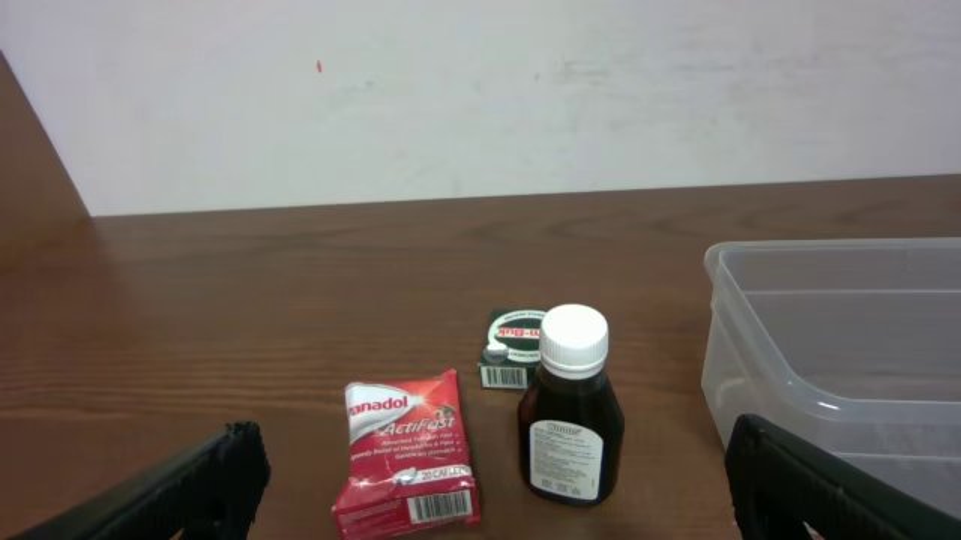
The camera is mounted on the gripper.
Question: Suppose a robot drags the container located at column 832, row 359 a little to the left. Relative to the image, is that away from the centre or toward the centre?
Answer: toward the centre

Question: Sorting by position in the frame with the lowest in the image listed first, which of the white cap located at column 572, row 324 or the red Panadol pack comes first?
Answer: the red Panadol pack

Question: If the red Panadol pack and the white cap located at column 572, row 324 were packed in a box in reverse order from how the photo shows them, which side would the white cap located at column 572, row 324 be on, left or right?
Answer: left

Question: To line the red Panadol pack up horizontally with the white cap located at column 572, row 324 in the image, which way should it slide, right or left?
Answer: right

